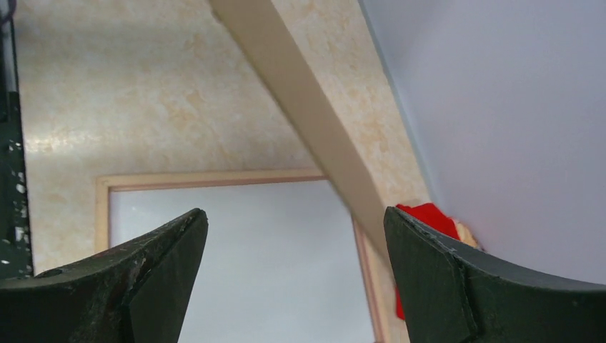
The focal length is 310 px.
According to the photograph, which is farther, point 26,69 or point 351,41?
point 351,41

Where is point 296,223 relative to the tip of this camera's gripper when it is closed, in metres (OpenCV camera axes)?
(-0.007, 0.068, 0.402)

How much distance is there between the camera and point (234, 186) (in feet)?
1.727

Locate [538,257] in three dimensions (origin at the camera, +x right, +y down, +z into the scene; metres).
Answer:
(0.421, 0.150, 0.546)

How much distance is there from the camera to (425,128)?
0.714 m

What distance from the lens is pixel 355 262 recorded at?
0.572 meters

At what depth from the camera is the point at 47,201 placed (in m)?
0.419

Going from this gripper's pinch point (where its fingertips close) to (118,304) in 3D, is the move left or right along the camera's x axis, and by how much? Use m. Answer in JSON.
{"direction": "left", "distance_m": 0.042}

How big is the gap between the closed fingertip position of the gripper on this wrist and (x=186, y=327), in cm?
38.8

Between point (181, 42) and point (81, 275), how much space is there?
0.591 metres

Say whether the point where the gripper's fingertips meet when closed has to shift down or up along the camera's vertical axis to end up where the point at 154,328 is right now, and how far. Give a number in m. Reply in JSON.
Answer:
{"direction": "down", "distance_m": 0.027}

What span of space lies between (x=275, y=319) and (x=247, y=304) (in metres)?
0.052

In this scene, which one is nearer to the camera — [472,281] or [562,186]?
[472,281]

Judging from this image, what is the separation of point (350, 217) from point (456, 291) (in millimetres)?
522

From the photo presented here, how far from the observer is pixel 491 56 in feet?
1.849

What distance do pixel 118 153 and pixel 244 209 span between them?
0.696 ft

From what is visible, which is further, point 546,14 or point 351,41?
point 351,41

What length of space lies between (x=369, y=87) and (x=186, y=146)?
438mm

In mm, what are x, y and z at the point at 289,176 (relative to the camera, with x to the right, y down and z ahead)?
(-24, 5, 561)

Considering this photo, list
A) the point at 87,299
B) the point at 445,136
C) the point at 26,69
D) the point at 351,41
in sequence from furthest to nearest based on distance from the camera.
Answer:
the point at 351,41 > the point at 445,136 > the point at 26,69 > the point at 87,299

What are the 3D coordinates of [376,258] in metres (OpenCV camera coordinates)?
(0.139, 0.161, 0.586)

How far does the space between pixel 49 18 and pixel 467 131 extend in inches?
30.42

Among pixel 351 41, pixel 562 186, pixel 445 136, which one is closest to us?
pixel 562 186

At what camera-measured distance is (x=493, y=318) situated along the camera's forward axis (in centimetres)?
6.5

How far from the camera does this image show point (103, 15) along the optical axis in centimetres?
52.6

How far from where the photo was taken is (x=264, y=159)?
0.564m

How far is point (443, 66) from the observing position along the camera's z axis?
0.652 metres
